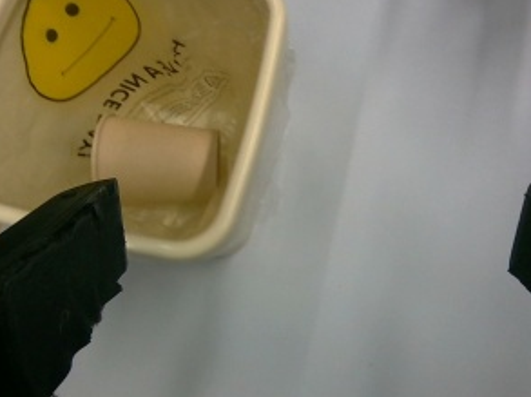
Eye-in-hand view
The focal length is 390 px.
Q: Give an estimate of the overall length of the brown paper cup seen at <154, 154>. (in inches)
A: Approximately 3.3in
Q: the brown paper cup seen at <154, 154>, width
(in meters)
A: Approximately 0.057m
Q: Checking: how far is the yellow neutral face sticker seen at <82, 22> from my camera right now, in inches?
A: Approximately 10.0in
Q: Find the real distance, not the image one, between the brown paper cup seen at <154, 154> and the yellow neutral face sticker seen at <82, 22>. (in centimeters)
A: Approximately 9.7cm
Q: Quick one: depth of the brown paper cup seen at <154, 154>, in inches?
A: Approximately 10.5in
